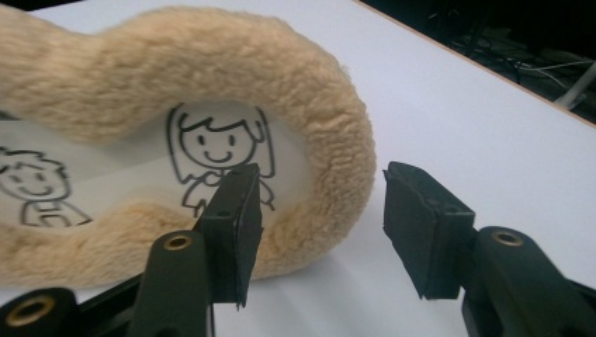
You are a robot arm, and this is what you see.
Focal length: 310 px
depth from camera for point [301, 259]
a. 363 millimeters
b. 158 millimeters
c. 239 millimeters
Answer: b.
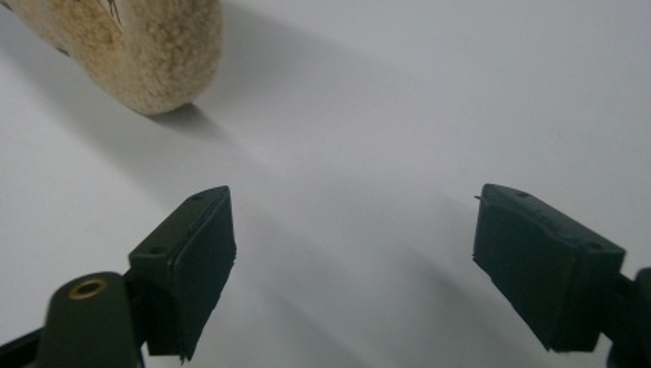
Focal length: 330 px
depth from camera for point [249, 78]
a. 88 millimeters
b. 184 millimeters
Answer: b.
